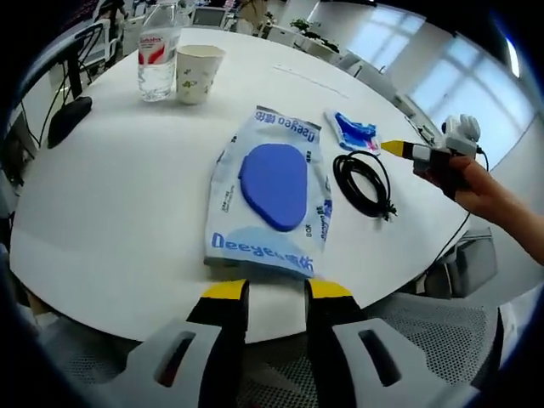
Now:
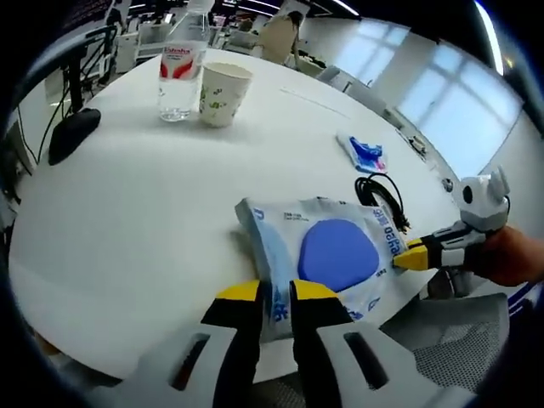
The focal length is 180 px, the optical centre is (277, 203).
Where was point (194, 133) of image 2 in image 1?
[173, 111]
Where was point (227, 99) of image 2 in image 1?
[197, 77]
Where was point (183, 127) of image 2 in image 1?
[163, 107]
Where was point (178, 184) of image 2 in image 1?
[145, 156]
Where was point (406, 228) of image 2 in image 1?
[391, 214]
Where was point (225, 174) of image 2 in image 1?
[187, 147]
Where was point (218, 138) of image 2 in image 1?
[193, 115]
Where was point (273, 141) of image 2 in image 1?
[246, 115]
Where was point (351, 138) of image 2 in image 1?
[337, 114]
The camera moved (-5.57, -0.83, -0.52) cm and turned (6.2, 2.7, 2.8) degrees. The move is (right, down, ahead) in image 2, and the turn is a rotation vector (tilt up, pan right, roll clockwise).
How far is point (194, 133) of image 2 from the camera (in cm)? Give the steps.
In image 1: (173, 111)
Lens distortion: too large to triangulate
Estimated depth ≈ 19.9 cm
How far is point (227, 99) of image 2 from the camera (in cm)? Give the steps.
In image 1: (197, 77)
Lens distortion: too large to triangulate
Estimated depth ≈ 18.7 cm
